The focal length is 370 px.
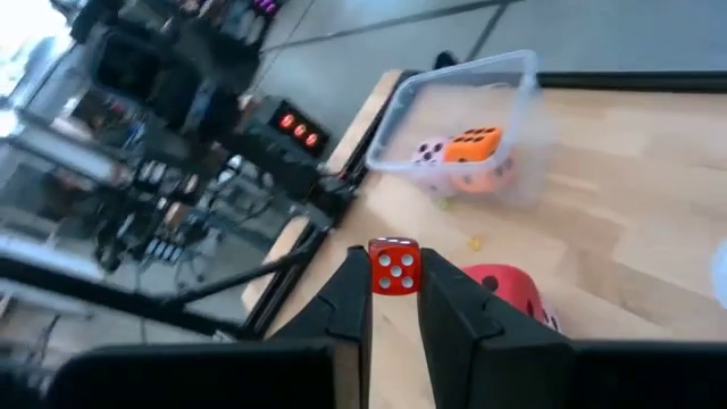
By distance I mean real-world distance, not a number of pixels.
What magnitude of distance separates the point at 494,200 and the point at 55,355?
18.006 ft

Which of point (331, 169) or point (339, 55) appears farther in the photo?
point (339, 55)

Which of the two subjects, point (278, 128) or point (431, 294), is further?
point (278, 128)

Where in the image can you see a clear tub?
[499, 63]

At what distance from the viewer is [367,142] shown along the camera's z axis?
0.90m

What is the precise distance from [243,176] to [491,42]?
2112mm

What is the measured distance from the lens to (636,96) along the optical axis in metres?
0.51

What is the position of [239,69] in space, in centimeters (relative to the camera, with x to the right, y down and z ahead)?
(-11.7, -12.6, 35.0)

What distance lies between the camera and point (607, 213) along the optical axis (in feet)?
1.53

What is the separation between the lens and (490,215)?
58.2 centimetres

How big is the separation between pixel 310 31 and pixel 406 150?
166.01 inches

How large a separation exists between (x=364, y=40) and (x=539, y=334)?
11.706 ft

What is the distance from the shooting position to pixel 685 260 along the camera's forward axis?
1.278 feet

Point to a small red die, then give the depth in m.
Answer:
(395, 269), 0.101 m

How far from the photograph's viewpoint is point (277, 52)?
4949 millimetres

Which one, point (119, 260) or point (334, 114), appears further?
point (334, 114)

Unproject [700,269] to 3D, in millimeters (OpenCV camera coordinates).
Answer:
(349, 70, 378)

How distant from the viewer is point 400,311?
24.07 inches

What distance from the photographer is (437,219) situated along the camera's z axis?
2.136 ft
